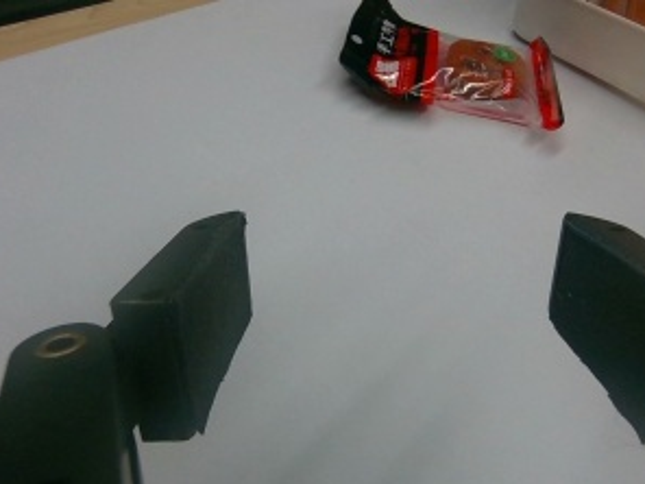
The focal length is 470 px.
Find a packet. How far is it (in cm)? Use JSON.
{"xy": [428, 68], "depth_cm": 32.2}
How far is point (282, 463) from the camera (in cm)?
17.2
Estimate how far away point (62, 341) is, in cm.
7.1
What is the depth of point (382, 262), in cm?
23.5
